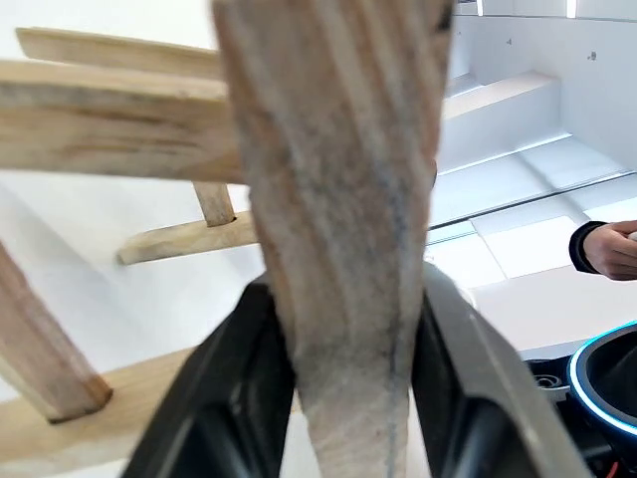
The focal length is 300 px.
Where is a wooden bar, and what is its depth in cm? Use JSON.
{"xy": [87, 119], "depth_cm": 5.9}
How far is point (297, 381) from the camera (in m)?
0.07
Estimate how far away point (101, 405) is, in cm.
9.7
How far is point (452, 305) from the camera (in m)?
0.06
